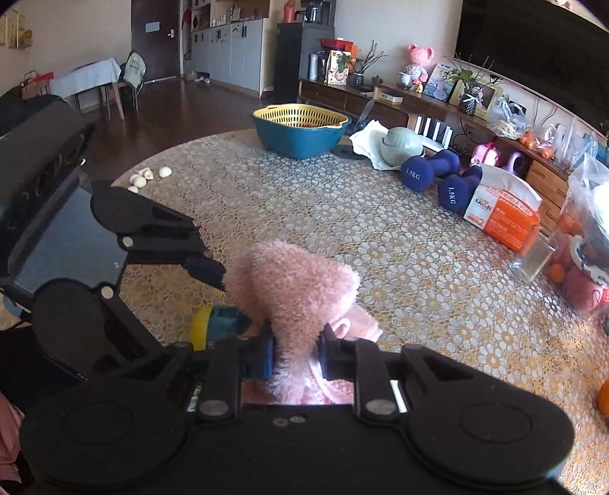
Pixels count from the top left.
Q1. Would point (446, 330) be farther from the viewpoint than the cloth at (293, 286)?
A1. Yes

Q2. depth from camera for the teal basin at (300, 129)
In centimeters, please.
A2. Close to 46.0 cm.

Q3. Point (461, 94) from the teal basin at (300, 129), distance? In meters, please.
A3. Roughly 1.692 m in a straight line.

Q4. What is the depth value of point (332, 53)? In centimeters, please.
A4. About 188.5 cm.

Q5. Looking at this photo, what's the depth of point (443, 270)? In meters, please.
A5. The camera is 0.339 m from point (443, 270).

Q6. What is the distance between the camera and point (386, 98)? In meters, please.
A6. 1.692 m or so.

